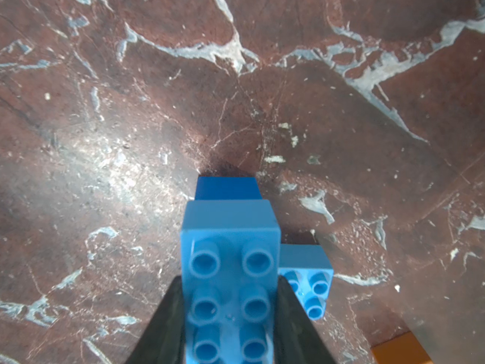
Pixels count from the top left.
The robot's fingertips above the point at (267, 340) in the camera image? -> Yes.
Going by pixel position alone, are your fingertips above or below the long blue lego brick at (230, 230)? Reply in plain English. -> In the image, the fingertips are below the long blue lego brick at (230, 230).
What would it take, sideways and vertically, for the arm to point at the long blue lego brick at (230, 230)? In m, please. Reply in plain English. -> Move 0.000 m to the right and 0.031 m up to align with the long blue lego brick at (230, 230).
